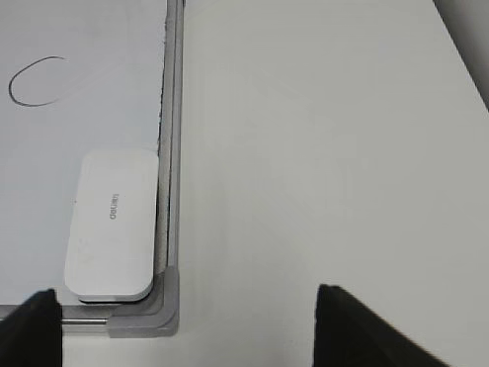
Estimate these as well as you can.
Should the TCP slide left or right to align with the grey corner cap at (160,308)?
Left, that's it.
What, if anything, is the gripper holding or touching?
Nothing visible.
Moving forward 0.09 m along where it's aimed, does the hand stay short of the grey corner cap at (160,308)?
Yes
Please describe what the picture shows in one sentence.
A flat white object with rounded corners rests on a grey-framed whiteboard, which lies on a pale surface, with two dark, blurred shapes at the bottom edge of the view.
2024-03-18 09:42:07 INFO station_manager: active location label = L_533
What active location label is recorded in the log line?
L_533
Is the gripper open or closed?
It is open.
